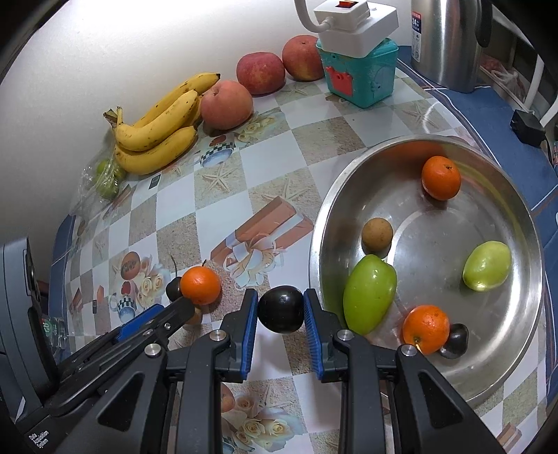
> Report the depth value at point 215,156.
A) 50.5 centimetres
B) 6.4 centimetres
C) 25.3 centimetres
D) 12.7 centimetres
C
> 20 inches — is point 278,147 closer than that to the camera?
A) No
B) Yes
B
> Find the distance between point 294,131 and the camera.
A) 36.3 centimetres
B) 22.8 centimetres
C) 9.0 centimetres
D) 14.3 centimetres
B
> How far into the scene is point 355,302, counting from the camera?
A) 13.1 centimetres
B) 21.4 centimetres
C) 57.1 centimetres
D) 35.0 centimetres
A
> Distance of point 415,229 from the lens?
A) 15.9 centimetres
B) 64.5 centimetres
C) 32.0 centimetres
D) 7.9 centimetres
A
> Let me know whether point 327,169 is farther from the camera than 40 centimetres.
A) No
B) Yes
A
